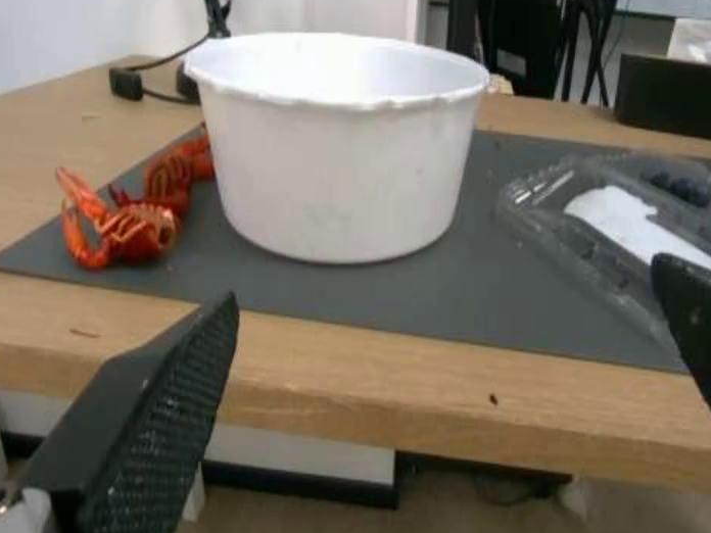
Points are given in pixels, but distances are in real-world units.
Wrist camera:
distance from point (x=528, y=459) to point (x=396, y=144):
15.3 cm
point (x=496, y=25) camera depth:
253.6 cm
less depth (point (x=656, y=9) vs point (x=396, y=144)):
Point (x=396, y=144)
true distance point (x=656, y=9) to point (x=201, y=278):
267.2 cm
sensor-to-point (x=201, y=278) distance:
32.6 cm
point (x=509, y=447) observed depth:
23.7 cm
